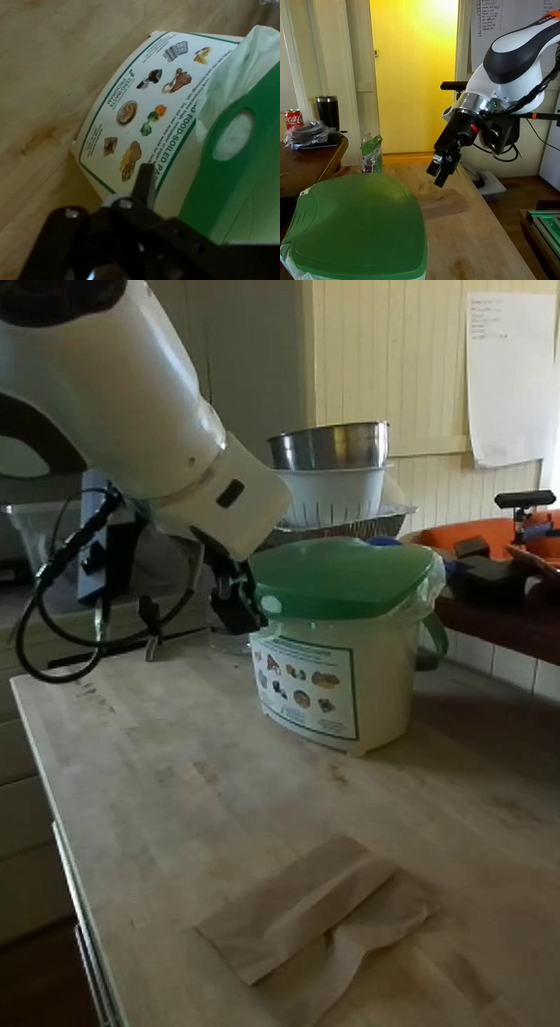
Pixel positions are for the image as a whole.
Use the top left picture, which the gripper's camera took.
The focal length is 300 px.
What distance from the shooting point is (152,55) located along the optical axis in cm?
34.0

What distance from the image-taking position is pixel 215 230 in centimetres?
20.9

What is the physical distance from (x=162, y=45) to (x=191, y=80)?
0.079 m

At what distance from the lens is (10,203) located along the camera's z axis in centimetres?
34.5

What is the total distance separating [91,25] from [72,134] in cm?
12.1

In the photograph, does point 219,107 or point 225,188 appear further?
point 219,107

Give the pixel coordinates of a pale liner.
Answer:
(231, 80)

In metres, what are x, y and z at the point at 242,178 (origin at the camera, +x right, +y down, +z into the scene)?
(0.071, 0.027, 0.203)

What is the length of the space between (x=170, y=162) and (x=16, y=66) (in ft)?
0.534

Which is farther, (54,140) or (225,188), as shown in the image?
(54,140)

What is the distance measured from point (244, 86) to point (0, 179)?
0.836 feet

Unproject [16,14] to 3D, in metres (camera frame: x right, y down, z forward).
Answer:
(-0.102, -0.105, 0.267)

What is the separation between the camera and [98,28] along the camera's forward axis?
0.321 meters

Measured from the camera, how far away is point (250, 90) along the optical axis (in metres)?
0.222

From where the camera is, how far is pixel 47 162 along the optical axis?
35.4 cm

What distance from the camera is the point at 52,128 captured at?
0.339 meters

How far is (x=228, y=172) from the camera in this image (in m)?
0.208

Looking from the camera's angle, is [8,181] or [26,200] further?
[26,200]
